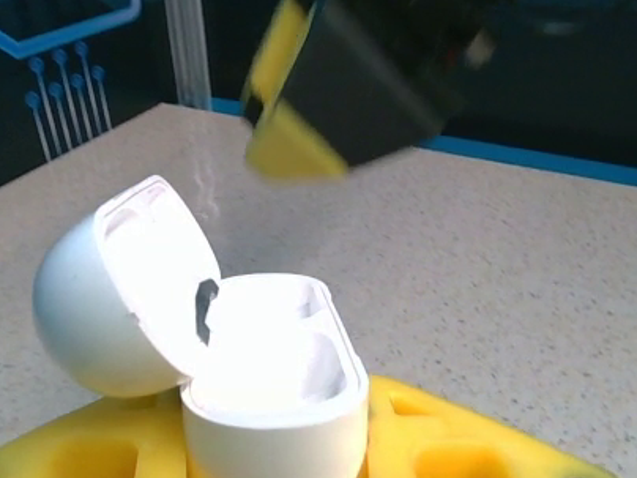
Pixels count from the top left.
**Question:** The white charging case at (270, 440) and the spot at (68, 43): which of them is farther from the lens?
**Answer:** spot at (68, 43)

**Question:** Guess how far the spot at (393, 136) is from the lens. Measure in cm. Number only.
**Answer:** 20.9

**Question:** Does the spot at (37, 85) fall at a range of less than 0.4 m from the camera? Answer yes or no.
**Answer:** no

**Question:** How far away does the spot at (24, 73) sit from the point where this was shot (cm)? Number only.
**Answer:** 69.7

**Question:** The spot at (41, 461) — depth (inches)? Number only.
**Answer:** 2.6

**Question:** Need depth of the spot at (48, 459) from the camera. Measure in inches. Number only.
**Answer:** 2.6

